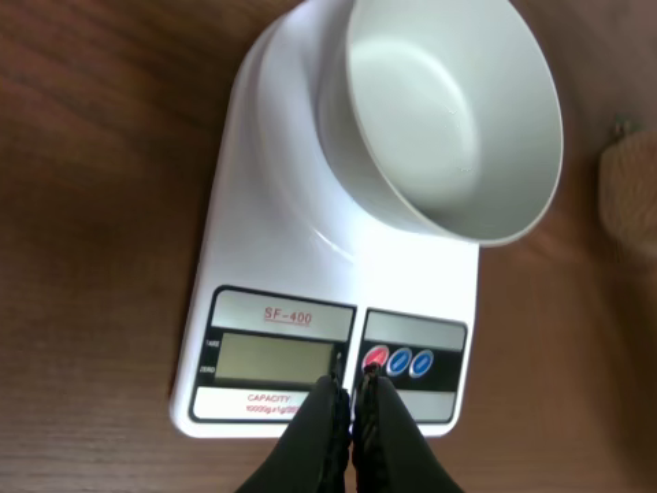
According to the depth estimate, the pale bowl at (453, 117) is 23.0 cm from the camera.
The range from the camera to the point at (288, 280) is 19.6 cm.
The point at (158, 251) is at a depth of 19.3 cm.
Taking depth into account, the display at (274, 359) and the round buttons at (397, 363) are 6.6 cm apart.
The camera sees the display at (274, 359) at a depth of 19.3 cm.
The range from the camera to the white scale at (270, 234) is 19.4 cm.
